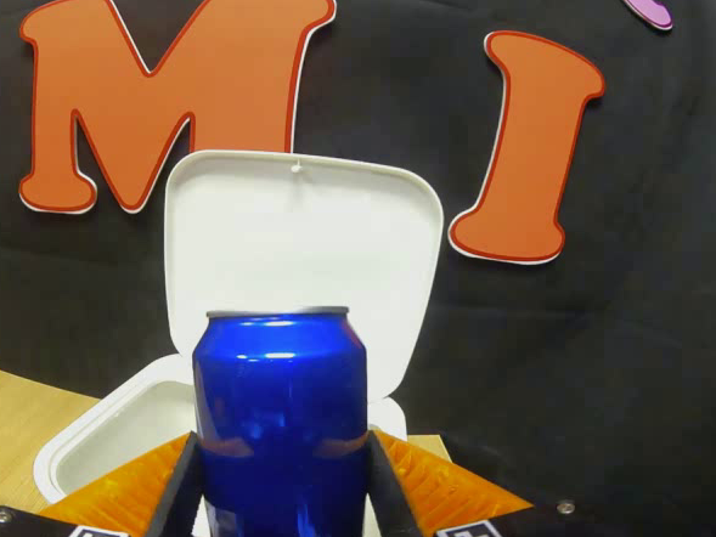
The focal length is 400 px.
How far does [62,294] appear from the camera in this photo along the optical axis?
401 millimetres

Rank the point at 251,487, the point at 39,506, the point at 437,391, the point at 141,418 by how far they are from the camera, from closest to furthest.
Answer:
the point at 251,487
the point at 141,418
the point at 39,506
the point at 437,391

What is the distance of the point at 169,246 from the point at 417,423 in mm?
503

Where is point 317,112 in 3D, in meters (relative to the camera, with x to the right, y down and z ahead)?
(-0.031, -0.165, 0.334)

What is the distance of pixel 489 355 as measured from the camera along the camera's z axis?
0.510 meters

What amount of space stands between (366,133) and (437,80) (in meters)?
0.095

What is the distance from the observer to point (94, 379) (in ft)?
1.606

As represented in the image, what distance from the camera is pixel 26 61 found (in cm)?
23.9

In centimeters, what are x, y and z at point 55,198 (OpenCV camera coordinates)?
(-32.8, -9.2, 32.6)

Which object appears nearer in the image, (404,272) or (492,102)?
(404,272)

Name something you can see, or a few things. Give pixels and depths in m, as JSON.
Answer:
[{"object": "white bin", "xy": [103, 436], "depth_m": 0.182}, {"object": "blue can", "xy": [282, 430], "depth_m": 0.101}]

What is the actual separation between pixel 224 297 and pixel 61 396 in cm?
52.2

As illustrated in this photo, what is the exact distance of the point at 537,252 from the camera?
0.435m

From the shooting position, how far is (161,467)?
10.2 cm

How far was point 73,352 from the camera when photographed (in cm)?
45.7

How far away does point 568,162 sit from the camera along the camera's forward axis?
0.381 m

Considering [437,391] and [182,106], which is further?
[437,391]

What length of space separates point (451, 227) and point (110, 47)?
1.340 feet
